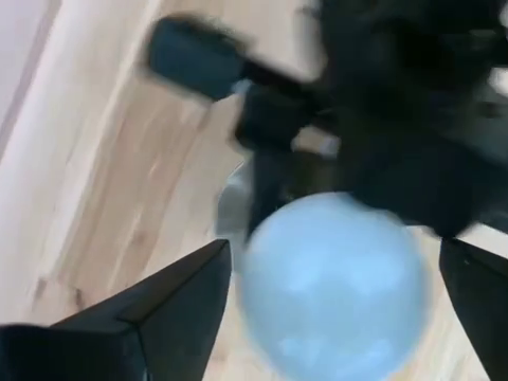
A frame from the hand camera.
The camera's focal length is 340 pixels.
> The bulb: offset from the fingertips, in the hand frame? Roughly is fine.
Left 3 millimetres, down 2 millimetres, back 13 millimetres
